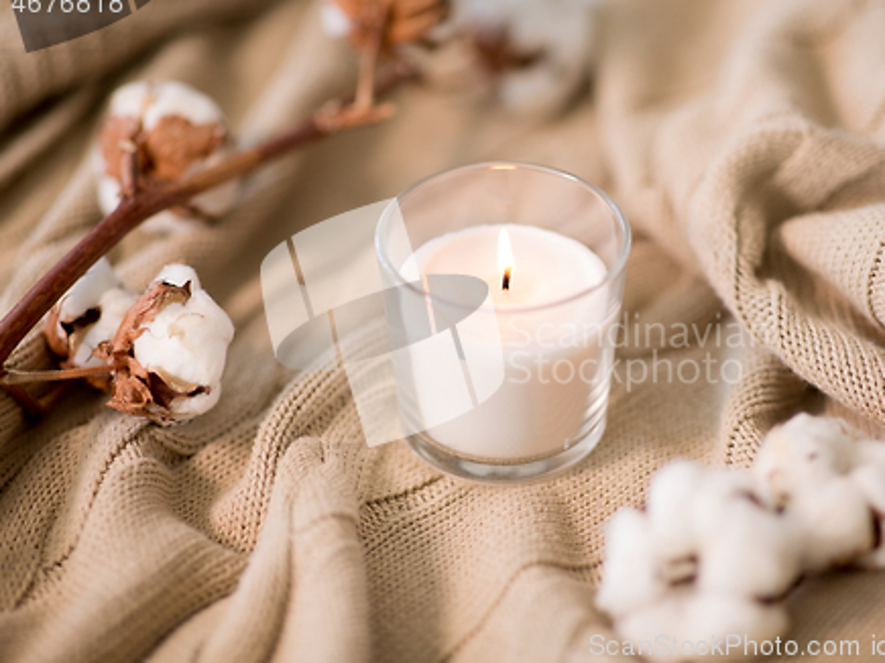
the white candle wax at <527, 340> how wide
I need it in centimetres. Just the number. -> 6
